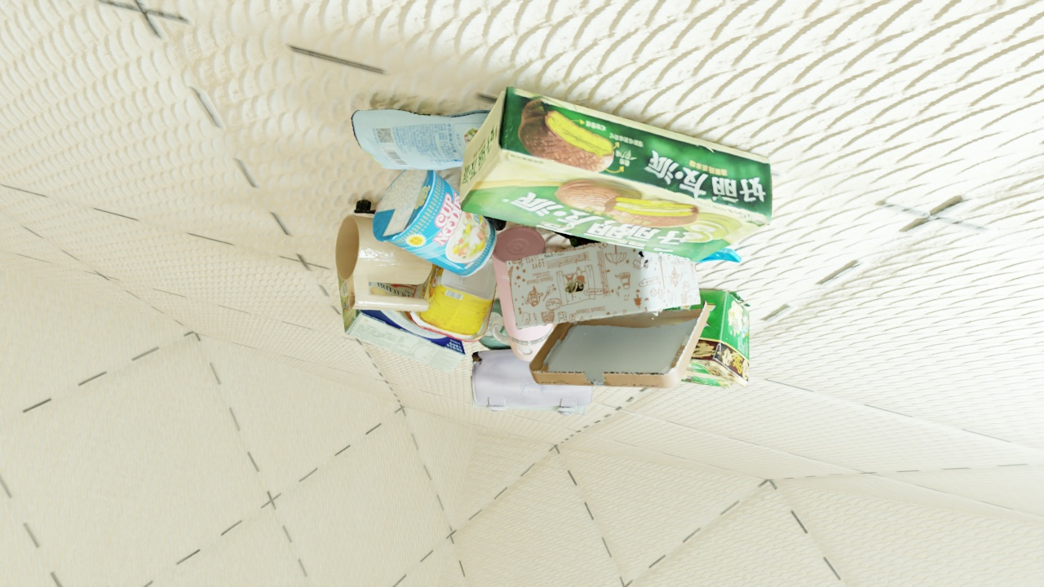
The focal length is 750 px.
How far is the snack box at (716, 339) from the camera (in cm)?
97.4
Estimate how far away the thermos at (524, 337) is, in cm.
95.7
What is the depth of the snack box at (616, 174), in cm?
62.6
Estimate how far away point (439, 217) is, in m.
0.762
